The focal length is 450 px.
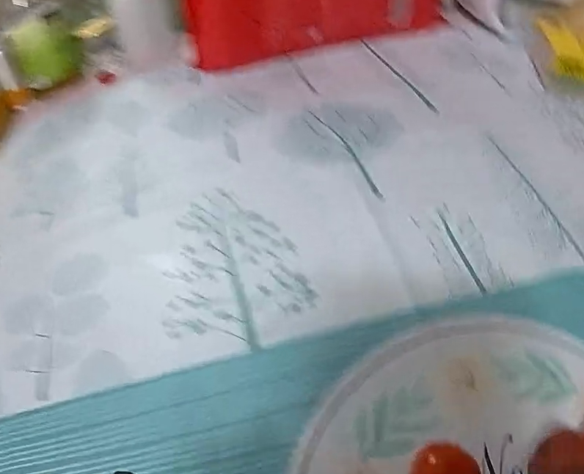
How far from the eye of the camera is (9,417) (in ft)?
0.694

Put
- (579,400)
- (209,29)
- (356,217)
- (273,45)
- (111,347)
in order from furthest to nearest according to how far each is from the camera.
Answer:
(273,45) > (209,29) > (356,217) > (111,347) > (579,400)

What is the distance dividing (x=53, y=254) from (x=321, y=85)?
0.266 metres

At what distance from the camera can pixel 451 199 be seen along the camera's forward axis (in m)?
0.282

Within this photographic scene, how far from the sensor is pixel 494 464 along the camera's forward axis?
0.548 feet

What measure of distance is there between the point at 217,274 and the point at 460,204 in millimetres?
158

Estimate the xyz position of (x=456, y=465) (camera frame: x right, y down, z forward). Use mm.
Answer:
(65, 87, 151)

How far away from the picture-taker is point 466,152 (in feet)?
1.035

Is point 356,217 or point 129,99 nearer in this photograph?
point 356,217

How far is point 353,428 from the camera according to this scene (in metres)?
0.188

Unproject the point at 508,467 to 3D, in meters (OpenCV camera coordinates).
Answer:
(0.097, 0.098, 0.165)

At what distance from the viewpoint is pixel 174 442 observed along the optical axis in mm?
193

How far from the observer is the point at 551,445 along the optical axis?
0.147 metres

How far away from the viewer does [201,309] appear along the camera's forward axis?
0.244 meters

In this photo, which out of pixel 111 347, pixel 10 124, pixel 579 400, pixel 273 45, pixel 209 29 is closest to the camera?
pixel 579 400

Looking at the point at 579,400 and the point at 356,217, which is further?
the point at 356,217

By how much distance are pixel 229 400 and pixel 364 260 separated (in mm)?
108

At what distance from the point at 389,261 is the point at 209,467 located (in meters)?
0.146

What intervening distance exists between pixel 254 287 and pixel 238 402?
0.224 feet

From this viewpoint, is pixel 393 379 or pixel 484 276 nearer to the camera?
pixel 393 379

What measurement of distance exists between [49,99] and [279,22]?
29.7cm

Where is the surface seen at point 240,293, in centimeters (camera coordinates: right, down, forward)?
(-2.9, 3.1, 24.8)

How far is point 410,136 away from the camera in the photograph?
1.093ft
